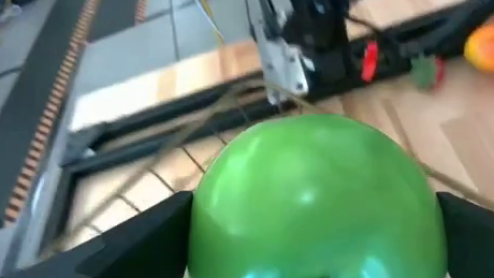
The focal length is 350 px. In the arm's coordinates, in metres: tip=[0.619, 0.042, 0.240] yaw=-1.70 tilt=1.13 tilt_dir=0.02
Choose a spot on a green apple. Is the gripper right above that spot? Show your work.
Green apple: at (319, 223)
Spot straight below the gripper: (315, 208)
Error right in the image ~ 0.006 m
Error up in the image ~ -0.019 m
Image right, in the arm's axes = (cos(yaw), sin(yaw)) = (cos(-1.70), sin(-1.70)) = (-0.129, -0.992)
Image up, in the arm's axes = (-sin(yaw), cos(yaw)) = (0.992, -0.129)
Move = error right * image right + error up * image up = 0.006 * (-0.129, -0.992) + (-0.019) * (0.992, -0.129) = (-0.020, -0.004) m
Target = tip + move = (0.619, 0.042) + (-0.020, -0.004) = (0.599, 0.038) m
Length of the move = sqrt((-0.020)**2 + (-0.004)**2) = 0.02040 m
Lined up (within 0.02 m)? 0.02040 >= 0.02, so no
